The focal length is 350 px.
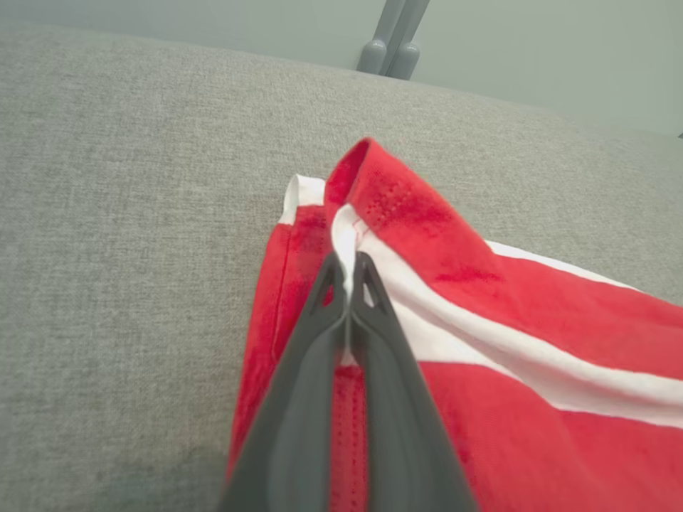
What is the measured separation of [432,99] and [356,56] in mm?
331

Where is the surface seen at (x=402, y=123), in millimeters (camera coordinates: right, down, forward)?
(36, -77, 200)

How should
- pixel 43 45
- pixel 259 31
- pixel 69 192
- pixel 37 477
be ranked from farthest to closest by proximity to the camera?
pixel 259 31, pixel 43 45, pixel 69 192, pixel 37 477

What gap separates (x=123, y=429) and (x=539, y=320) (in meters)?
0.15

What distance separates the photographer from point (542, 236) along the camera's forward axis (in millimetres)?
183

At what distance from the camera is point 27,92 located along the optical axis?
136 millimetres

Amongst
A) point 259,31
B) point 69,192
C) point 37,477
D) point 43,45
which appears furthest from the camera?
point 259,31

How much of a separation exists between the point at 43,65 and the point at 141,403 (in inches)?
6.19

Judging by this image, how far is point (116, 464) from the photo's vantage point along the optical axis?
0.09 m

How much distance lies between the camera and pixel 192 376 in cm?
10.4

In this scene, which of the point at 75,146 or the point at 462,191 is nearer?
the point at 75,146

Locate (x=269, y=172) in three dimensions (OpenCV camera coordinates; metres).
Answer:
(-0.032, -0.037, 0.151)

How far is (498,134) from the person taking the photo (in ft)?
0.74

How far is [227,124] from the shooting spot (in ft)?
0.52

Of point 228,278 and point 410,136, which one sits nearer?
point 228,278

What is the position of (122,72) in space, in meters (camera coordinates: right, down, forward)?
(-0.103, -0.086, 0.156)

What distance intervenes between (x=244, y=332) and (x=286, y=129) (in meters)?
0.10

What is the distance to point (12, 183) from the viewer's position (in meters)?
0.12

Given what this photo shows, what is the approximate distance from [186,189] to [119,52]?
93 mm

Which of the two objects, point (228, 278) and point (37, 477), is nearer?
point (37, 477)

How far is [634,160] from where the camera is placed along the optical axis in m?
0.27

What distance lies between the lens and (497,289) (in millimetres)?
142

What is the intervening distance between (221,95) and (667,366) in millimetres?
239
